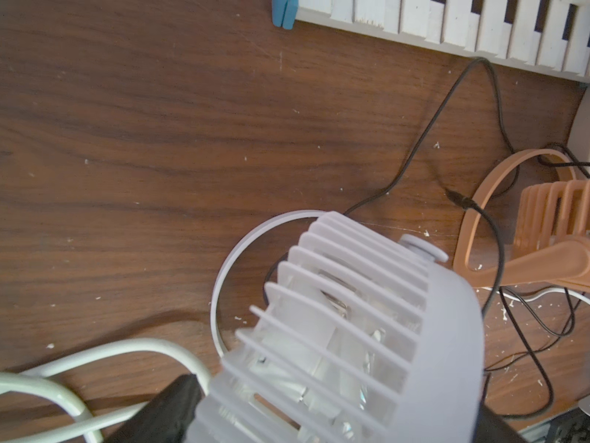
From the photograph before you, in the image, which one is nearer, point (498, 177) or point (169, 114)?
point (169, 114)

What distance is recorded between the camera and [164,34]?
14.5 centimetres

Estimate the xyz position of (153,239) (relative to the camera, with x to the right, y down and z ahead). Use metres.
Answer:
(-0.085, 0.011, 0.157)

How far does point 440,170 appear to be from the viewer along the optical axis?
195 mm

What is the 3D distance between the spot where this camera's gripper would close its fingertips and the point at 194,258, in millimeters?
106

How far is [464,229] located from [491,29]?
0.453 ft

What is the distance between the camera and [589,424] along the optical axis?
338 mm

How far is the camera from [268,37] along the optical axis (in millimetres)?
158

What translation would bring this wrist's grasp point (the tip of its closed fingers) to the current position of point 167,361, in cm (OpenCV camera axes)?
(-9.2, 3.3, 7.6)

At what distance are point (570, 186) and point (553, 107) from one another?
0.10 meters

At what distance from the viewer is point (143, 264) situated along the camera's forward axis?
158 mm

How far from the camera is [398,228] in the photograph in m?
0.20

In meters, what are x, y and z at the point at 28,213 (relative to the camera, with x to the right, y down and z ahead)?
(-0.137, -0.003, 0.140)

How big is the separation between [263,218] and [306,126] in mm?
66

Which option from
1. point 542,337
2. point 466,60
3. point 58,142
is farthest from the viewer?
point 542,337

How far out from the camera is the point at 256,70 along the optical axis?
16.0 cm

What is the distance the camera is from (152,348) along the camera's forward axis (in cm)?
15.2

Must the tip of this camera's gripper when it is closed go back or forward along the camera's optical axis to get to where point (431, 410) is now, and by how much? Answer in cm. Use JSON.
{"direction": "back", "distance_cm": 3.5}

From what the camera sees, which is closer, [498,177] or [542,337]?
[498,177]

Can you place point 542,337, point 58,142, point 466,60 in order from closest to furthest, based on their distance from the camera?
point 58,142
point 466,60
point 542,337

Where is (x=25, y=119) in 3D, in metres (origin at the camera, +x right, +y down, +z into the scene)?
(-0.132, -0.047, 0.135)

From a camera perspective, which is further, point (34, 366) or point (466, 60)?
point (466, 60)

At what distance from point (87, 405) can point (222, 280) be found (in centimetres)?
10.5

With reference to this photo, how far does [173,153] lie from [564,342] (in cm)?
48.6

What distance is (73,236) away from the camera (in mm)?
146

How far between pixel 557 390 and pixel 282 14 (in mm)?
534

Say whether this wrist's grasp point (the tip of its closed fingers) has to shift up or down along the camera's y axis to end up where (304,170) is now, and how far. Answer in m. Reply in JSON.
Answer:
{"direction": "up", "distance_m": 0.087}
